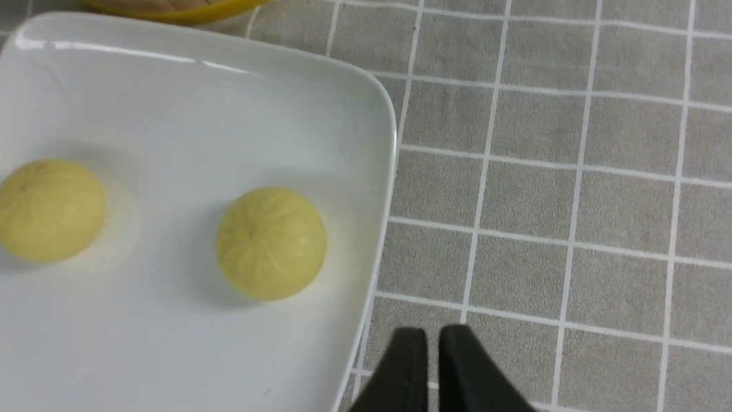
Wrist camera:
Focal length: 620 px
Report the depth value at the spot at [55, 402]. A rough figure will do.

Maybe 34cm.

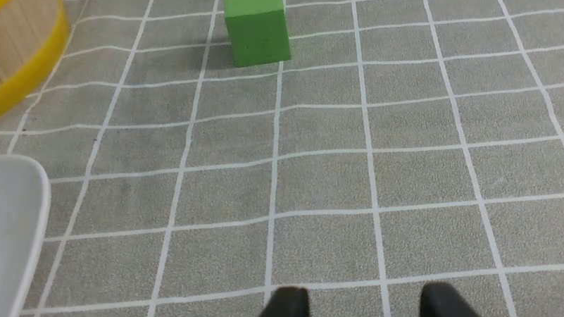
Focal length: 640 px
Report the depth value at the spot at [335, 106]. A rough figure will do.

Maybe 36cm.

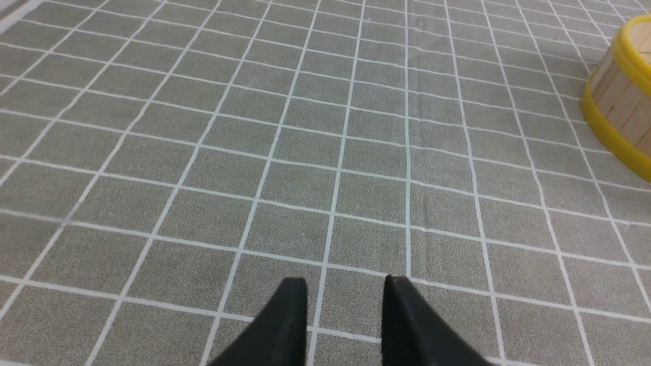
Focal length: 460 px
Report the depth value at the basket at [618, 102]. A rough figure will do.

Maybe 38cm.

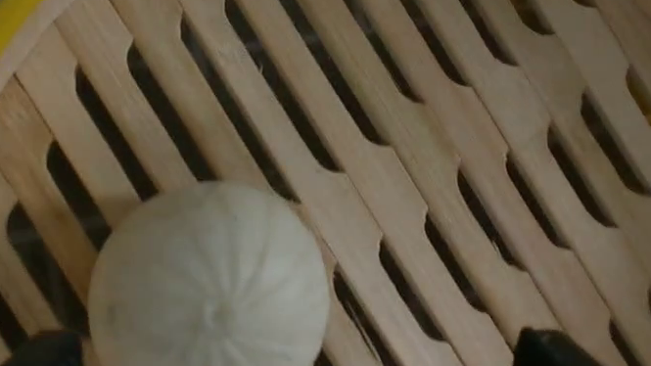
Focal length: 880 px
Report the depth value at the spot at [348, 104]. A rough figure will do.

Maybe 23cm.

